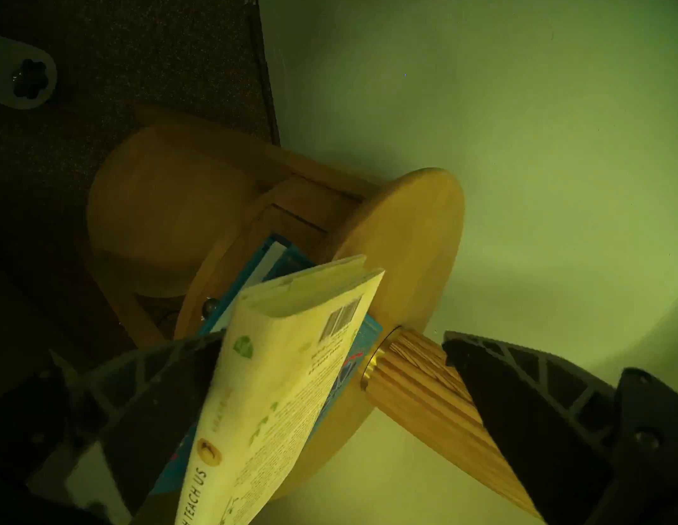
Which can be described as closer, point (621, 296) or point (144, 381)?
point (144, 381)

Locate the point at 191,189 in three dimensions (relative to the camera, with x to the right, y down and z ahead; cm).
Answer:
(-31.1, -15.3, 62.7)

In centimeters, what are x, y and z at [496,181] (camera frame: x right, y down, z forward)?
(28.7, -14.6, 53.2)

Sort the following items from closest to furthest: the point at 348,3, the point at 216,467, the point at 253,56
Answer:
the point at 216,467 < the point at 348,3 < the point at 253,56

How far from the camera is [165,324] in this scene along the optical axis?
870mm

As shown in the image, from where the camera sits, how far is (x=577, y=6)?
0.29 m

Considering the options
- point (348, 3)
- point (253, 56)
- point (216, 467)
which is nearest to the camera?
point (216, 467)

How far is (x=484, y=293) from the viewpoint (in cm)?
69.6

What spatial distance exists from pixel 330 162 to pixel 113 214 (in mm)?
514

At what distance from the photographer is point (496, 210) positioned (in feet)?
1.84

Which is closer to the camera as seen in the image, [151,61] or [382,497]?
[151,61]

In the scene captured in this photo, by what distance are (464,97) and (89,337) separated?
0.98m

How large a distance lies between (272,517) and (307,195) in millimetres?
1075

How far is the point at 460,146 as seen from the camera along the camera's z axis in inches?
21.36

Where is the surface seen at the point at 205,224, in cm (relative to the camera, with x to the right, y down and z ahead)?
(-30.7, -8.8, 69.2)

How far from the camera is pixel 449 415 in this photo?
0.34m

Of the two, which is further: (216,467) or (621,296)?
(621,296)

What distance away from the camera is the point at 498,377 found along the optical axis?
7.9 cm

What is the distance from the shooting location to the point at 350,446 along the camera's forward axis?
1054mm

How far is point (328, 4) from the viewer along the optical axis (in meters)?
0.54

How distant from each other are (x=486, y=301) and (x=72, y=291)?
37.75 inches

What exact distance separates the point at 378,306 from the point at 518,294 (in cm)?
45.9

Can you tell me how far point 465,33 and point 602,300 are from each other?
524 millimetres
